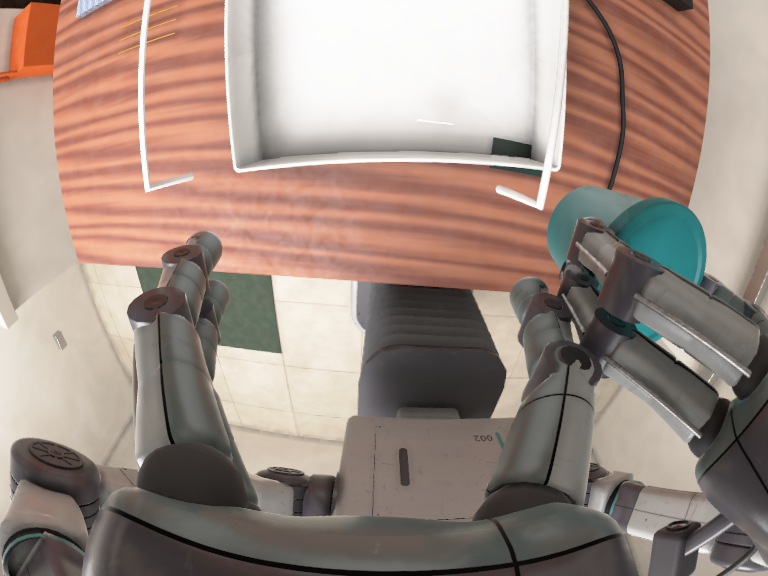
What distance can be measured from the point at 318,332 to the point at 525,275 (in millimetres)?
1221

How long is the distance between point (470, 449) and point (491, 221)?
0.41 meters

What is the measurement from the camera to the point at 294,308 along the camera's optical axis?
154.4cm

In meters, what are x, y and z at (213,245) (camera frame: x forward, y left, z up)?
(0.111, 0.067, 0.017)

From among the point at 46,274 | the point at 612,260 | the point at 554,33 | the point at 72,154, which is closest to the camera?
the point at 612,260

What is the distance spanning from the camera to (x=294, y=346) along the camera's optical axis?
1669mm

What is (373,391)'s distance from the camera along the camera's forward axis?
645 mm

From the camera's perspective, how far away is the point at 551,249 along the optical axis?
18.4cm

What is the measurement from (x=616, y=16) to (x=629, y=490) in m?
0.82

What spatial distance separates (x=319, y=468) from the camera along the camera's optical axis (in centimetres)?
190.1

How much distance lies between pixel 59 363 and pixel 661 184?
2.88m

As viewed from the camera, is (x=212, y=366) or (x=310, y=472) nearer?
(x=212, y=366)

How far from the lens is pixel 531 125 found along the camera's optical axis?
45.1 centimetres

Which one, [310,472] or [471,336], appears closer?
[471,336]

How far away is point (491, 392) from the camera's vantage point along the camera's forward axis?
0.65 meters

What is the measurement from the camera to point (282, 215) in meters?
0.55

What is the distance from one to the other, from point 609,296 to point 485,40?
1.697 ft

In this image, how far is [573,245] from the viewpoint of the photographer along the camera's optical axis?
106 mm

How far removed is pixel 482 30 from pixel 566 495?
1.895 ft

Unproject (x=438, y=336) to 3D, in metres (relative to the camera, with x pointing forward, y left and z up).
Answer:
(0.633, -0.111, -0.099)

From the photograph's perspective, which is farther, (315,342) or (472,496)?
(315,342)

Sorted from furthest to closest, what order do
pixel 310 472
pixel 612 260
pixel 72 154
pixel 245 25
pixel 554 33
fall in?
pixel 310 472 → pixel 72 154 → pixel 245 25 → pixel 554 33 → pixel 612 260

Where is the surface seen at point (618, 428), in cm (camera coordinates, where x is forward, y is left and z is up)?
(176.8, -178.1, -106.7)
